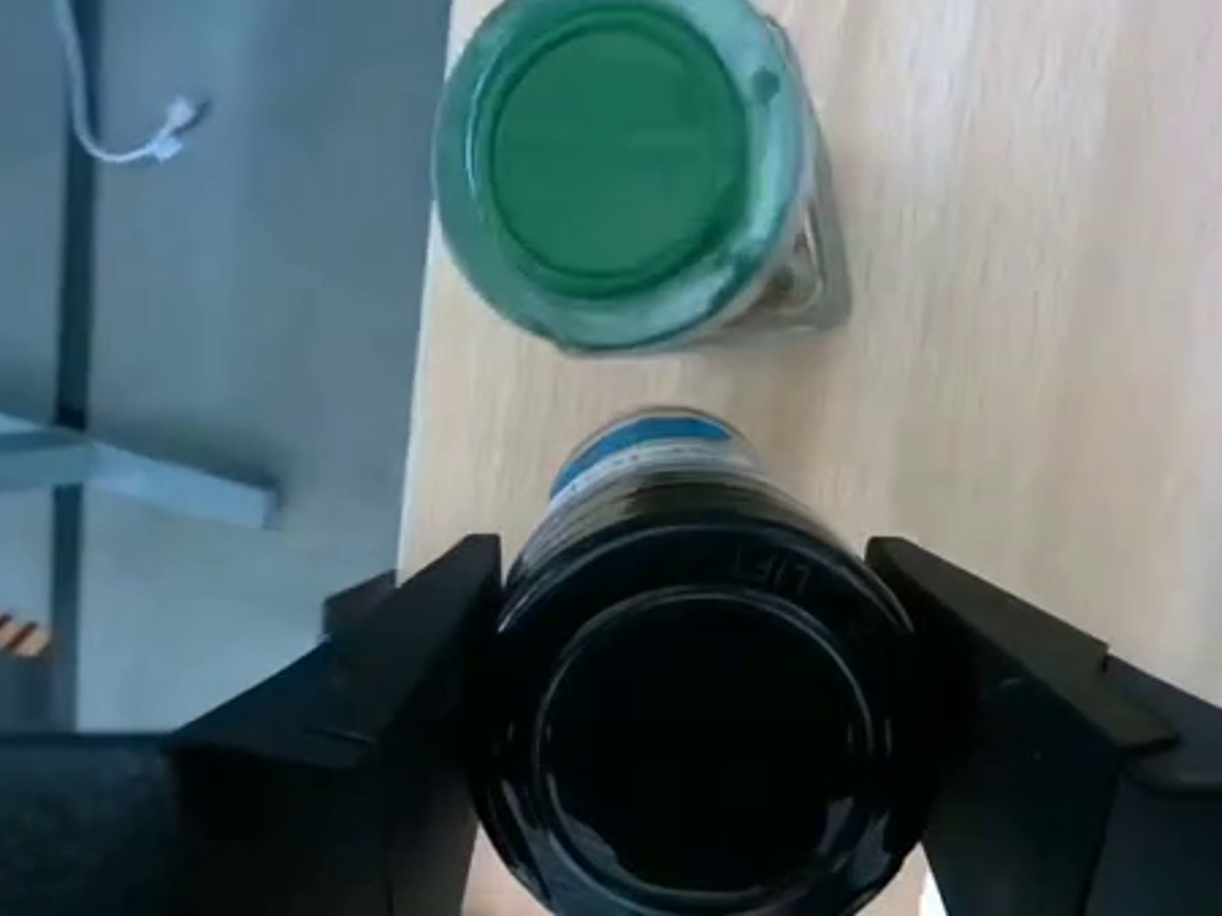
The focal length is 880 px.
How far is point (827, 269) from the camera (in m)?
0.188
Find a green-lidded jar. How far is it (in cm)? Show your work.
Pixel: (621, 150)
Opposite edges: (435, 182), (816, 124)
Size in the image = √((816 - 435)² + (182 - 124)²) = 385 px
True size ≈ 4.1 cm
Distance = focal length · true size / size in the image = 880 · 4.1 / 385 = 9.4 cm
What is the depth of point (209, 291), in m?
1.285
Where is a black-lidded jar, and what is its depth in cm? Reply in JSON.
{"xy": [692, 714], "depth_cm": 7.7}
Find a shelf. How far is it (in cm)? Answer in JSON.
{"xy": [1082, 264], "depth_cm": 17.7}
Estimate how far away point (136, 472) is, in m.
1.299
